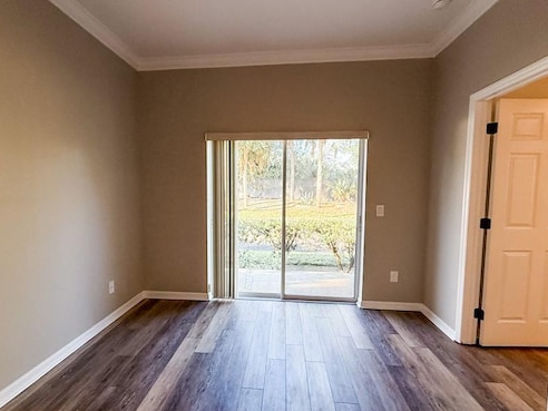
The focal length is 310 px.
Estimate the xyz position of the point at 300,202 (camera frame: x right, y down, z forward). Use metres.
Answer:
(0.29, -0.04, 3.73)

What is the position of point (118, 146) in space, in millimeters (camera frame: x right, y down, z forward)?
(-1615, -608, 3143)

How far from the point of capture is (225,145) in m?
3.68

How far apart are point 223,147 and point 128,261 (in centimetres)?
168

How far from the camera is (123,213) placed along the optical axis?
10.6ft

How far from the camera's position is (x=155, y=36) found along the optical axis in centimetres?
295

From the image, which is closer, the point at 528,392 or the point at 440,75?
the point at 528,392

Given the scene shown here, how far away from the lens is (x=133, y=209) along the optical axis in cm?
346

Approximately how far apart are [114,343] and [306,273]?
2212mm

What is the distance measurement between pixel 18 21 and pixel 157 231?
2318mm

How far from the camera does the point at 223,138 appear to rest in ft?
11.6

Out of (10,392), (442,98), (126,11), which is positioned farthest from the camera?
(442,98)

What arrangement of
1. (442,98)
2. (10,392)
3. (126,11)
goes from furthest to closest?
(442,98) → (126,11) → (10,392)

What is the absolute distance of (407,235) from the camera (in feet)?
11.7

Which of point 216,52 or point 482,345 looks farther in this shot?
point 216,52

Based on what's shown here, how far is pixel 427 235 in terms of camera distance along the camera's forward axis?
3538mm

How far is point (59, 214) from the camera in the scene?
2300 millimetres

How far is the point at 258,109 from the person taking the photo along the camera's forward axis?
352cm

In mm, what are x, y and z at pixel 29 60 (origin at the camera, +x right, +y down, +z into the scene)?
(-1665, -982, 2035)

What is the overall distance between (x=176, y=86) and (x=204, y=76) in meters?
0.34

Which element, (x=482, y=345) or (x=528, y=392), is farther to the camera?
(x=482, y=345)

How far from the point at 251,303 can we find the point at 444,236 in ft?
7.14

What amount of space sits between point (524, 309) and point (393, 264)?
45.1 inches
